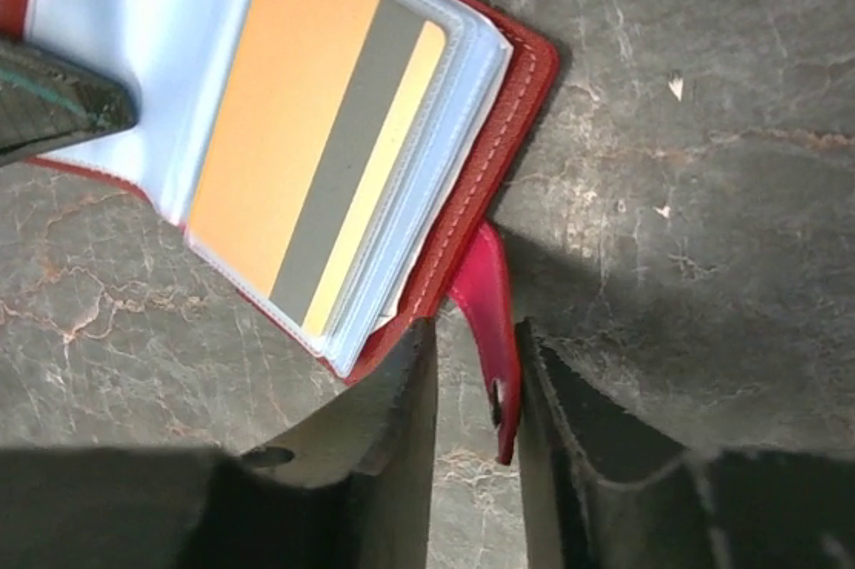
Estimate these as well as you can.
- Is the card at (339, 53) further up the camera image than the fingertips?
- Yes.
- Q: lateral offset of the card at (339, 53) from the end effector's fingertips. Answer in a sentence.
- I'd say 3.1 centimeters to the left.
